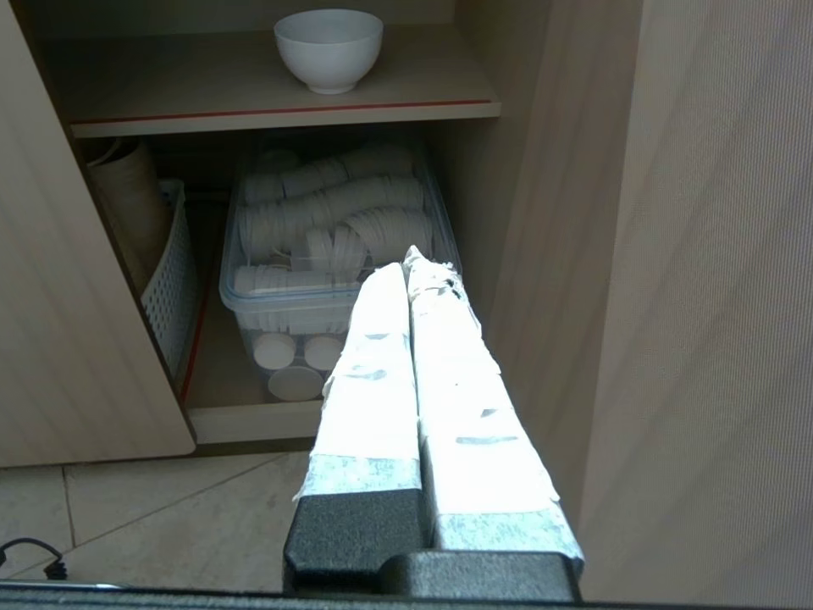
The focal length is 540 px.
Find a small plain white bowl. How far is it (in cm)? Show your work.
Position in the image: (339, 56)
Edges: (279, 52), (378, 52)
Span in pixels = 378 − 279 = 99 px
True span ≈ 10.3 cm
Distance from the camera = focal length × true span ÷ span in pixels = 540 × 10.3 ÷ 99 = 56.2 cm
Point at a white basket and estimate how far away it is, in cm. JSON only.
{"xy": [169, 297], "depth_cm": 79.1}
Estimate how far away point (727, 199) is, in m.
0.273
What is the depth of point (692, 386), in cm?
32.2
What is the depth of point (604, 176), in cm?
37.4
